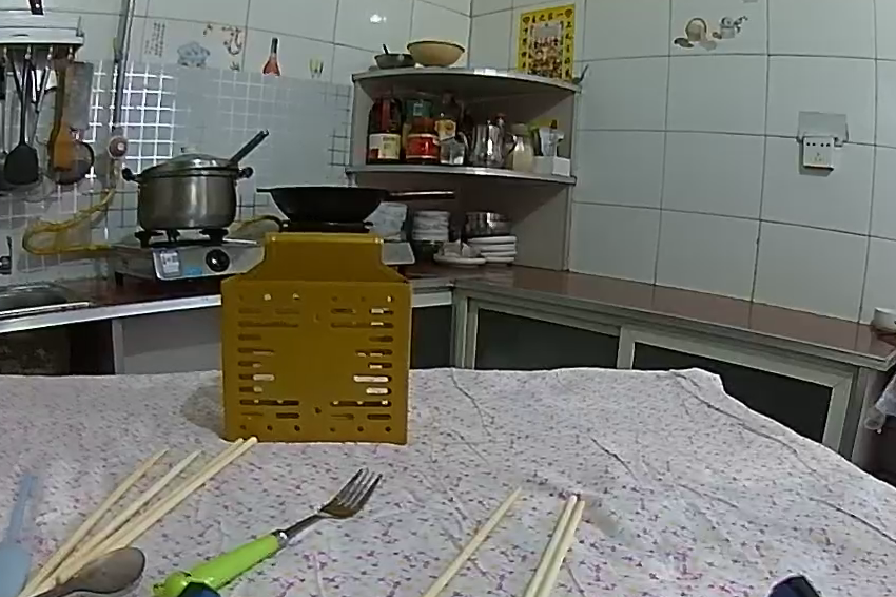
The real width of the yellow perforated utensil holder seen at 317,325 is roughly 15.0 cm.
Out of the pot seen at 188,192 and the green-handled fork seen at 253,554, closest to the camera is the green-handled fork.
A straight line from the metal spoon seen at 112,573 to the green-handled fork seen at 253,554 would be 7.9 cm long.
